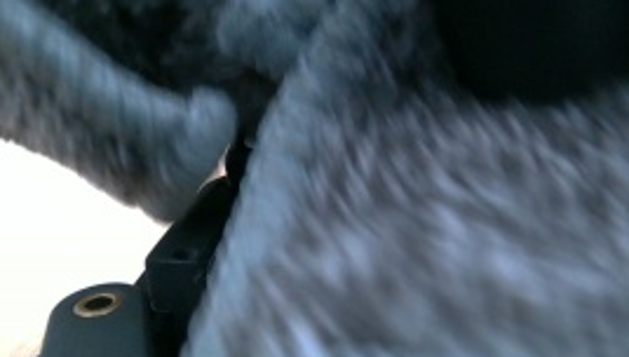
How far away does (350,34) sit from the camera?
77 millimetres

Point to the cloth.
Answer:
[564, 268]

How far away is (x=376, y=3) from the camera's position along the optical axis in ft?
0.251

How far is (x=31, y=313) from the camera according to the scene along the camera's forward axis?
235mm

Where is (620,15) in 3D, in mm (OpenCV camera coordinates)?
(34, -18, 54)

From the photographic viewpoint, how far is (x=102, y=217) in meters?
0.270

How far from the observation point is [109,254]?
251 millimetres

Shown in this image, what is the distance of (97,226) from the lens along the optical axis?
266 mm

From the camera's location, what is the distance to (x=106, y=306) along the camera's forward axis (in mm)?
85

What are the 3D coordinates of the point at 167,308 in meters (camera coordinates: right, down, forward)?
(-0.024, 0.021, 0.085)

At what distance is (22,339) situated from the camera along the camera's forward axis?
0.740 feet
